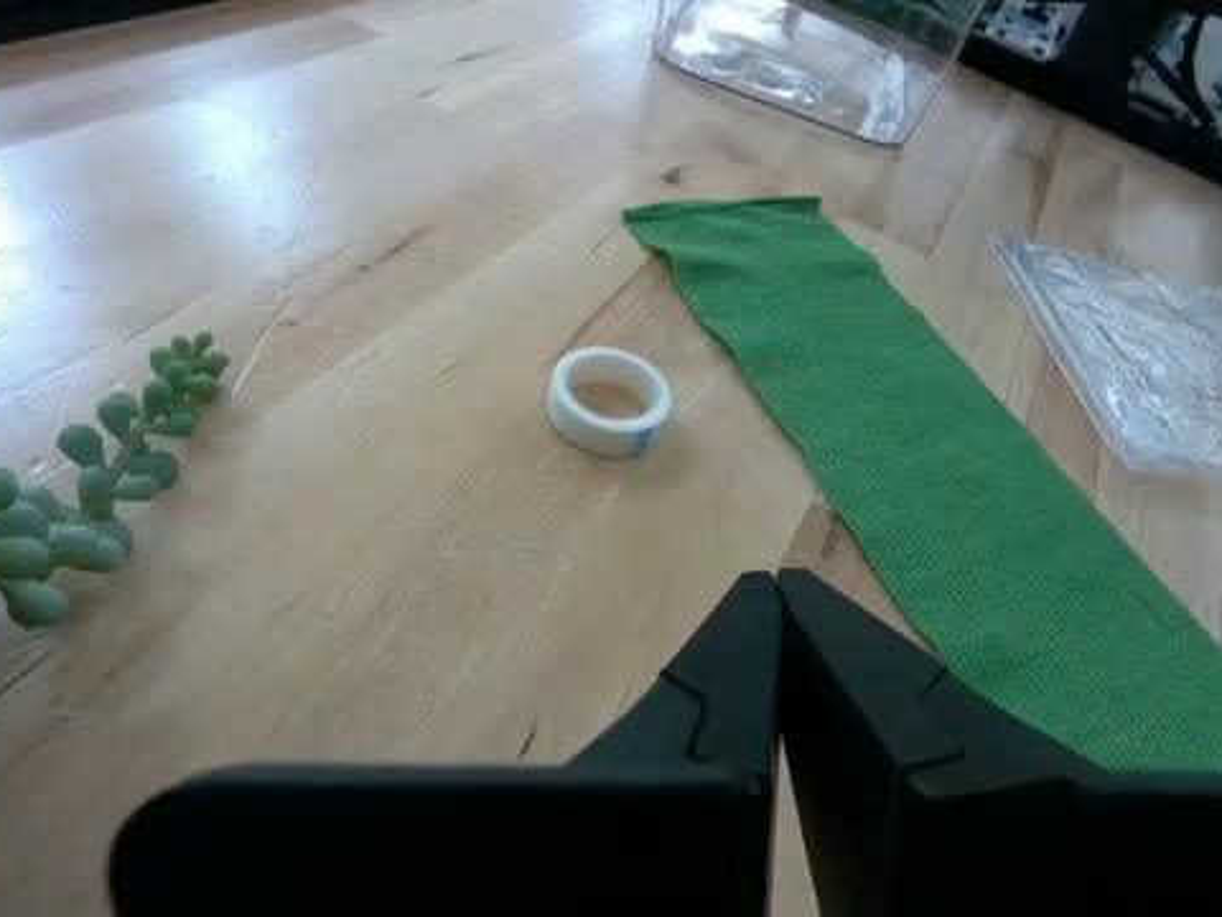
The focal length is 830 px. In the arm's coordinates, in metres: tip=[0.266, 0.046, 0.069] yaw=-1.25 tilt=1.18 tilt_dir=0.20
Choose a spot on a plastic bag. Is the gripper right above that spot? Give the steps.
Plastic bag: pixel (1218, 398)
Spot straight below the gripper: (646, 844)
Gap right in the picture ≈ 0.243 m
Gap up in the picture ≈ 0.217 m
Picture right, in the arm's axes = (cos(yaw), sin(yaw)) = (cos(-1.25), sin(-1.25)) = (0.315, -0.949)
Picture up, in the arm's axes = (-sin(yaw), cos(yaw)) = (0.949, 0.315)
Move = gap right × picture right + gap up × picture up = 0.243 × (0.315, -0.949) + 0.217 × (0.949, 0.315) = (0.282, -0.162) m
Target = tip + move = (0.266, 0.046) + (0.282, -0.162) = (0.548, -0.116) m
Length of the move = √(0.282² + (-0.162)²) = 0.325 m
Lined up (within 0.02 m)? 0.325 ≥ 0.02, so no
